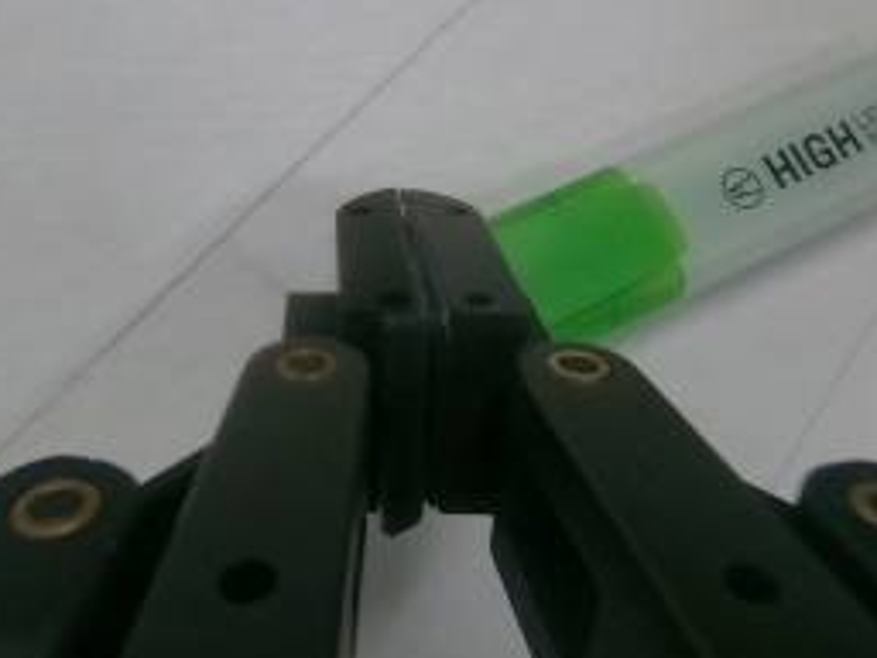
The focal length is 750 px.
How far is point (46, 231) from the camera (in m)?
0.112
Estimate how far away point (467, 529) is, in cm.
11.0
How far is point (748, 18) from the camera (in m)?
0.145
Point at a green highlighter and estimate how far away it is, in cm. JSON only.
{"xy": [628, 238], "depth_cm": 11.4}
